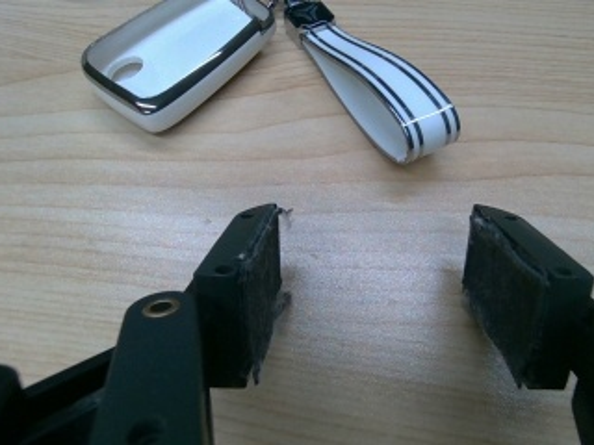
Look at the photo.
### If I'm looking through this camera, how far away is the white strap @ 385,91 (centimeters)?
11.8 cm

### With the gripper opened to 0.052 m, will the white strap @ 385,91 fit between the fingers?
Yep

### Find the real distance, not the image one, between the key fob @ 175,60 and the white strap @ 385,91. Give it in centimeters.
7.0 cm

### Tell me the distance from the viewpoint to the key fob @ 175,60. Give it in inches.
5.2 in

